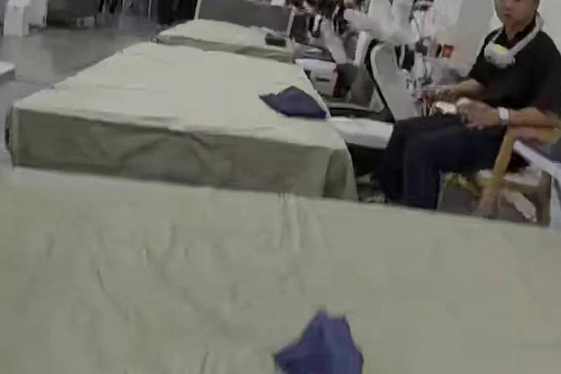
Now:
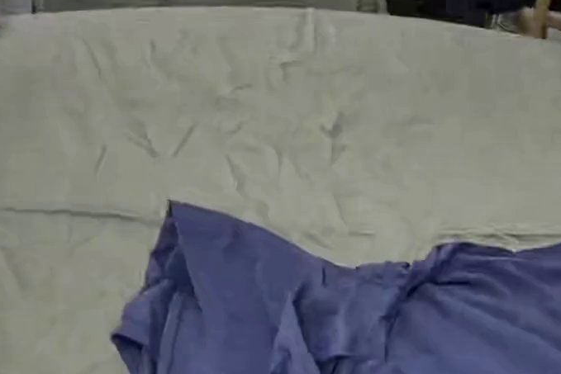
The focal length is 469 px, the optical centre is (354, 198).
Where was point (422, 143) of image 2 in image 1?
[408, 373]
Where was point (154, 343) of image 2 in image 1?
out of view
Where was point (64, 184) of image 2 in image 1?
out of view
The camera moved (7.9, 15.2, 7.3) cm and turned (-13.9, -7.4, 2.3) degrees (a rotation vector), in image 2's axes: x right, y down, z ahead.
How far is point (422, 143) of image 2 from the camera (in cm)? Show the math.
Match in image 1: (408, 373)
Lens distortion: too large to triangulate
Estimated depth ≈ 57.2 cm
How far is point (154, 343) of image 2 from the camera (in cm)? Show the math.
Match in image 1: out of view, so can't triangulate
Estimated depth ≈ 29.4 cm
